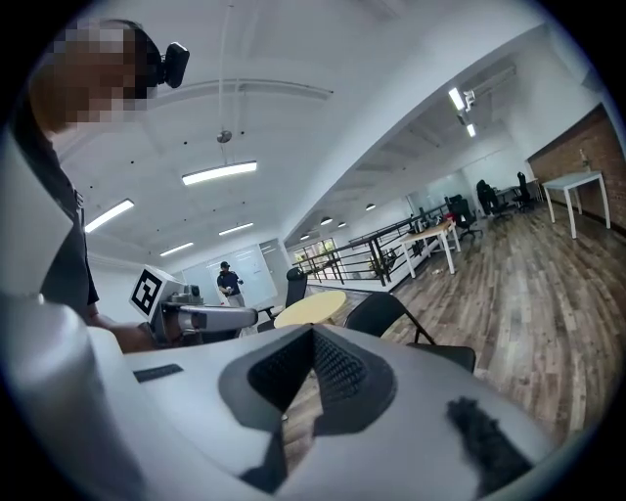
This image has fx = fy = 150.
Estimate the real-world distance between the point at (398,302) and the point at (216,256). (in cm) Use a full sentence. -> As the crow flies, the point at (398,302) to the point at (216,256) is 589.8 cm.
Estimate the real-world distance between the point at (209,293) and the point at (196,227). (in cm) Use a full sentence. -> As the crow flies, the point at (209,293) to the point at (196,227) is 246.8 cm.
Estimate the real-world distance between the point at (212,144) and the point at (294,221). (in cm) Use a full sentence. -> As the crow flies, the point at (212,144) to the point at (294,221) is 305.1 cm.
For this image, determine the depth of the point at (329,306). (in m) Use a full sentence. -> From where the picture was taken, the point at (329,306) is about 0.992 m away.
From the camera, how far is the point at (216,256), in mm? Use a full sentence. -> The z-distance from the camera to the point at (216,256) is 4908 mm.
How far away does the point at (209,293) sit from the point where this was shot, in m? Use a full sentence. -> From the viewpoint of this photo, the point at (209,293) is 4.637 m away.
